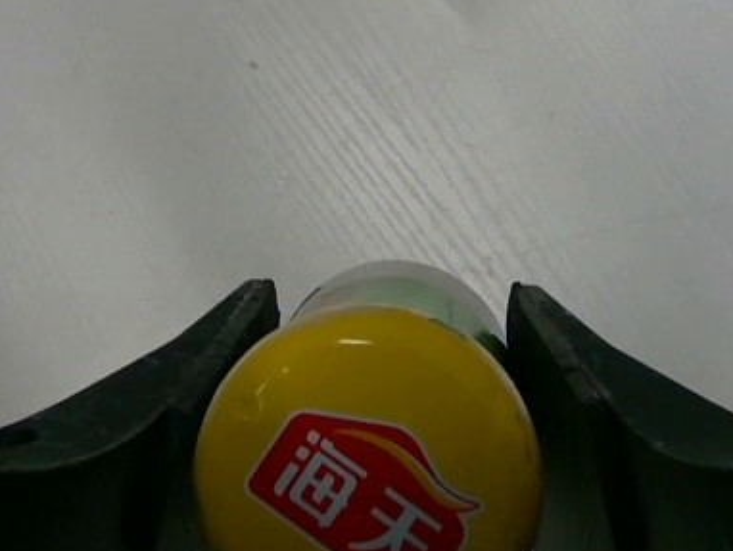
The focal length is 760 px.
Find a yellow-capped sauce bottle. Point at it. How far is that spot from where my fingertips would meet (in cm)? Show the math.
Where the fingertips would meet: pixel (390, 299), depth ≈ 14.9 cm
Yellow-capped sauce bottle: pixel (369, 465), depth ≈ 6.9 cm
Forward = object depth - fingertip depth = 6.9 - 14.9 = -8.0 cm
Right of the fingertips ≈ -0.2 cm
Down from the fingertips ≈ 0.4 cm
Straight-line distance = √(forward² + right² + down²) = √((-8.0)² + (-0.2)² + 0.4²) = 8.0 cm
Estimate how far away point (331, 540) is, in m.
0.068
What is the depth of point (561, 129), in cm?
27.4
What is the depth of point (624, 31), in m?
0.281
